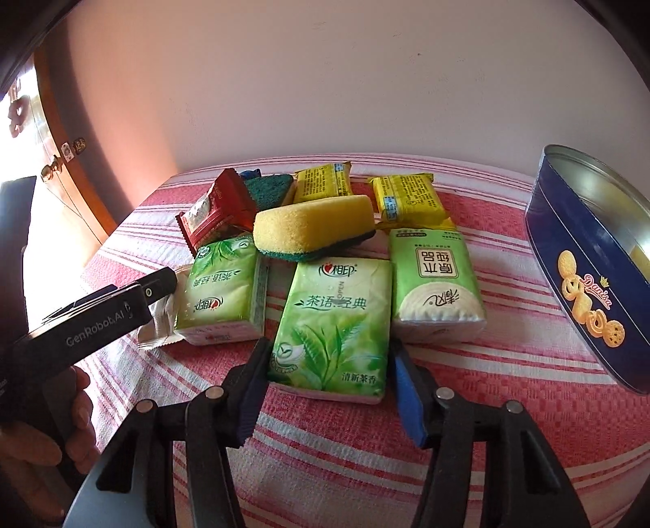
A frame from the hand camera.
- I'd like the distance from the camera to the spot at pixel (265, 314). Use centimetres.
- 14.9 centimetres
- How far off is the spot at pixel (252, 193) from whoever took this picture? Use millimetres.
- 198 millimetres
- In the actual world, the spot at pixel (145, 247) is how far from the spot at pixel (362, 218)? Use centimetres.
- 26.1 centimetres
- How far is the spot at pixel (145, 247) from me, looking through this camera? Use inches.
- 9.5 inches
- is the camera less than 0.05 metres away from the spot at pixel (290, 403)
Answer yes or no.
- no
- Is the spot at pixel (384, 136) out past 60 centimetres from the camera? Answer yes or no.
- no
